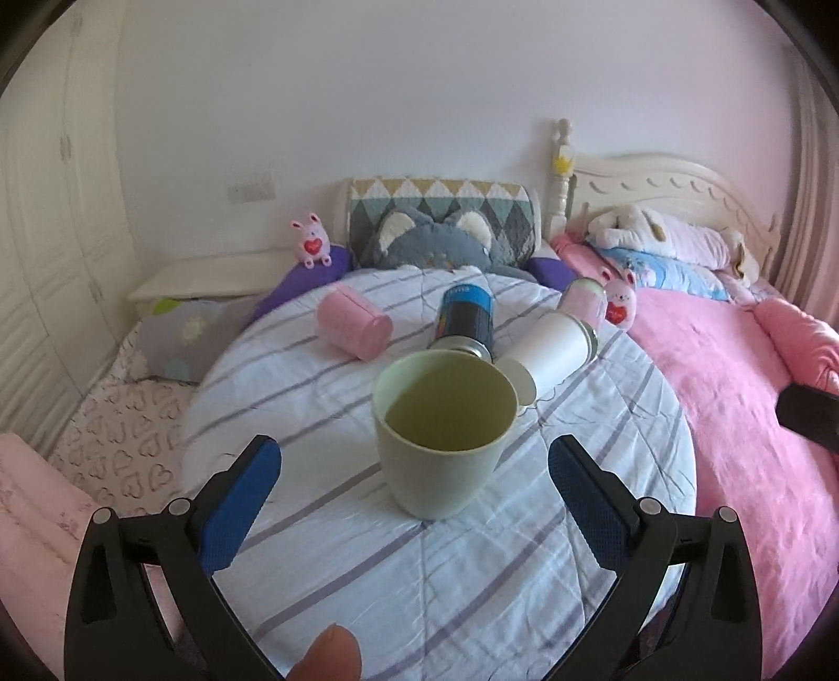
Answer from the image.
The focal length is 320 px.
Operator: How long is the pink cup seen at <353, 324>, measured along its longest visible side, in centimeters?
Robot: around 8.9 cm
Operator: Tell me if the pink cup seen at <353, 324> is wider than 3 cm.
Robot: Yes.
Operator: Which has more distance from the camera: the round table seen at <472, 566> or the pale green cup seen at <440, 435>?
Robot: I'd go with the pale green cup.
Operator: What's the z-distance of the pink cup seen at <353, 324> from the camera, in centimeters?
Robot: 32.8 cm or so.
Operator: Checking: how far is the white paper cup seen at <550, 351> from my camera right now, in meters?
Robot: I'd estimate 0.283 m.
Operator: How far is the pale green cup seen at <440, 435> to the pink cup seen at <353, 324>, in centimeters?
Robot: Best guess: 15.8 cm.
